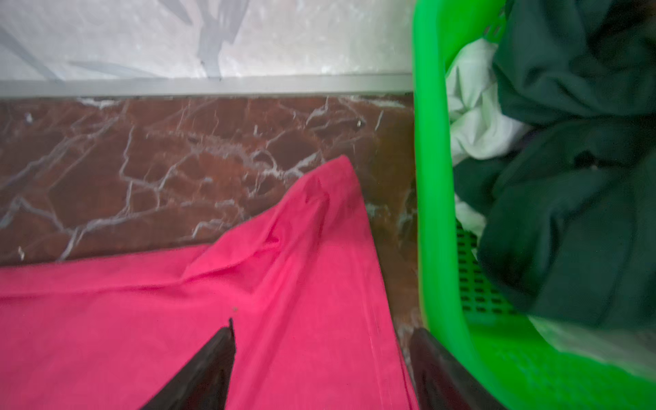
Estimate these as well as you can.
The green basket at 433,178 sideways from the fingers: how far? (Unit: m) right 0.054 m
how about the green basket at 433,178, up or down from the gripper axis in the gripper cam? up
How deep is the green basket at 433,178 relative to the fingertips, in the gripper's pointing direction? (Unit: m) about 0.039 m
